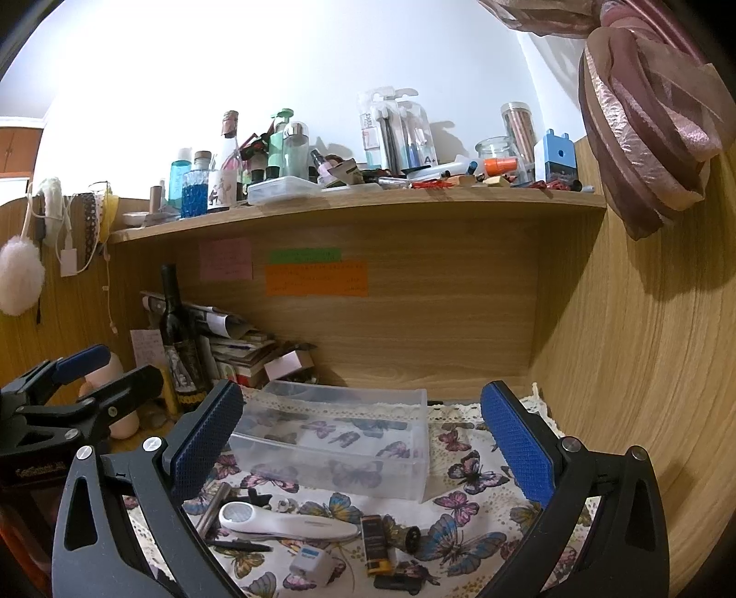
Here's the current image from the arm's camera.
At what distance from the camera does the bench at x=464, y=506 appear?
25.4 cm

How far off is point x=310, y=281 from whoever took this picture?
53.2 cm

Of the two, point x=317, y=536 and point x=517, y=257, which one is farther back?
point x=517, y=257

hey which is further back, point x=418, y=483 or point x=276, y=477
point x=276, y=477

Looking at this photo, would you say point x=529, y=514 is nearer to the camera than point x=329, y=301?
yes

